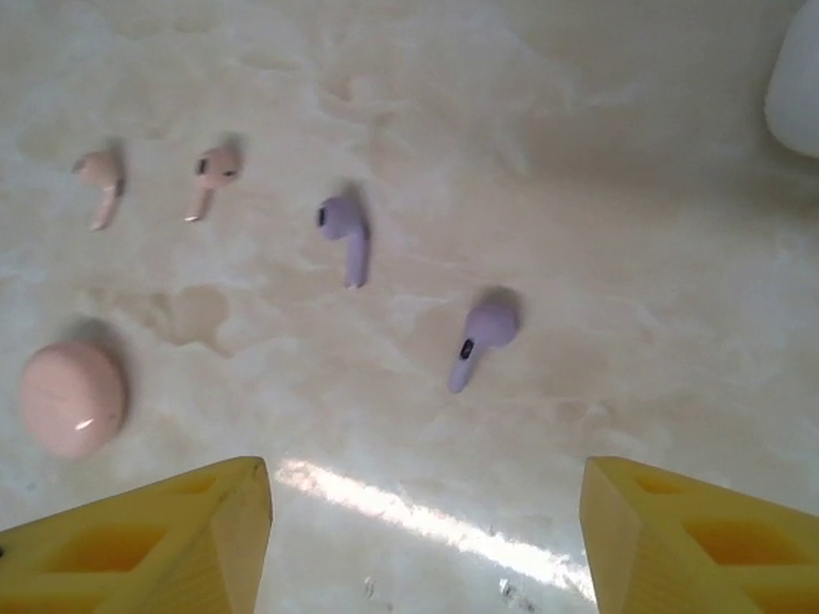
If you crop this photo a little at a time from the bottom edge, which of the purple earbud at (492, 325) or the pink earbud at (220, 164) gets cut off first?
The purple earbud
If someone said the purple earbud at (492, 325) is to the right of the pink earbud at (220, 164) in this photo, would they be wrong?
No
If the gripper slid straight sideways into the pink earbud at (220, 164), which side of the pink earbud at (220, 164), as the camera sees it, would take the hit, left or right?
Right
